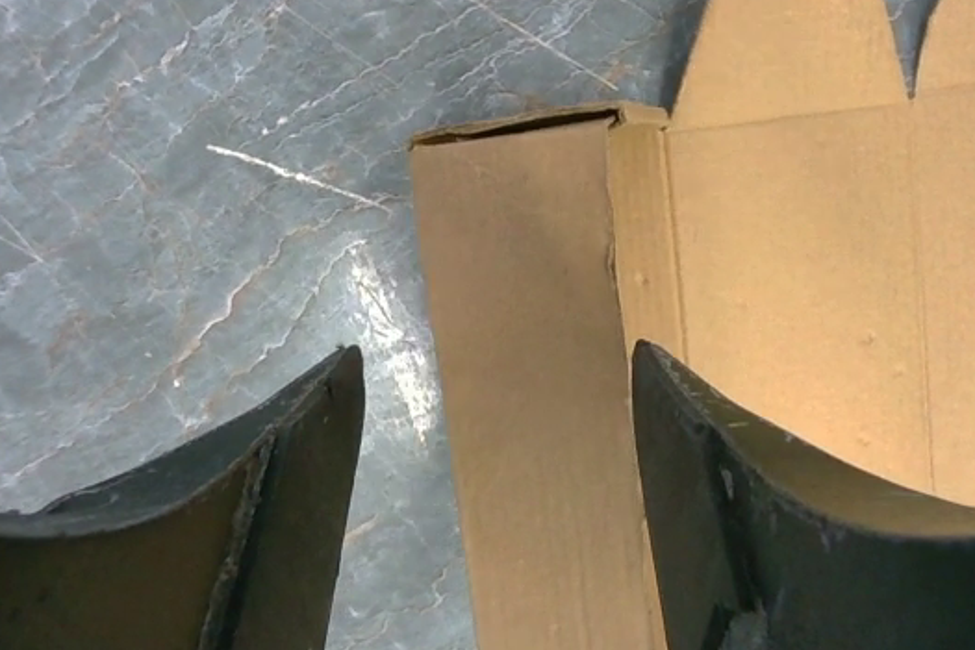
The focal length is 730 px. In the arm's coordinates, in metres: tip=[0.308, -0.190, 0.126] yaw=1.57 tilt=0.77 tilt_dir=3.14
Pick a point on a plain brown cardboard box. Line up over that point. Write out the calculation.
Plain brown cardboard box: pixel (822, 236)
Spot straight below the gripper: (496, 332)
Error right in the image ≈ 0.117 m
Error up in the image ≈ 0.020 m
Image right, in the arm's axes = (cos(yaw), sin(yaw)) = (cos(1.57), sin(1.57)) = (0.001, 1.000)
Image up, in the arm's axes = (-sin(yaw), cos(yaw)) = (-1.000, 0.001)
Move = error right × image right + error up × image up = 0.117 × (0.001, 1.000) + 0.020 × (-1.000, 0.001) = (-0.020, 0.117) m
Target = tip + move = (0.308, -0.190) + (-0.020, 0.117) = (0.288, -0.073) m
Distance to move = √((-0.020)² + 0.117²) = 0.119 m
Lined up already (within 0.02 m)? 0.119 ≥ 0.02, so no
